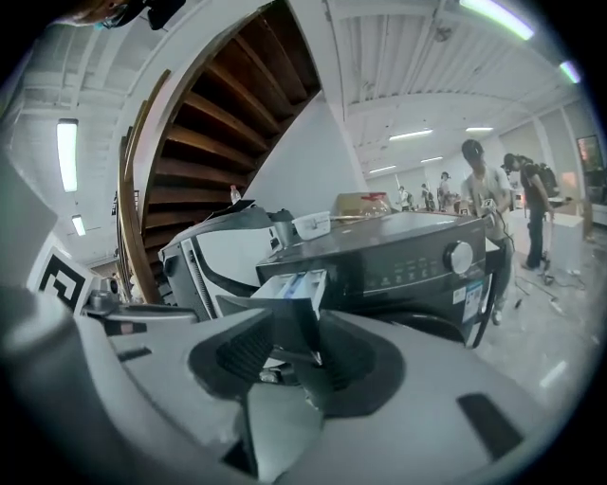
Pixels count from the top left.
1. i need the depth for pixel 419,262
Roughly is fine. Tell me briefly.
About 9 inches from the camera.
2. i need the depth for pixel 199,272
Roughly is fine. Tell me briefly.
About 23 inches from the camera.
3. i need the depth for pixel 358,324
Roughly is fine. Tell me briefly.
About 3 inches from the camera.
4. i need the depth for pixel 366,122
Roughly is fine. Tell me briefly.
About 85 inches from the camera.
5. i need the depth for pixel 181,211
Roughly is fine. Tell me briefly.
About 50 inches from the camera.
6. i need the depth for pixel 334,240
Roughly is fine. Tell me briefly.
About 17 inches from the camera.
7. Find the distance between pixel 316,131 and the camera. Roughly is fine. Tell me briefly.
Close to 58 inches.
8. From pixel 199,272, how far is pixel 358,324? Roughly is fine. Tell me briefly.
~28 inches
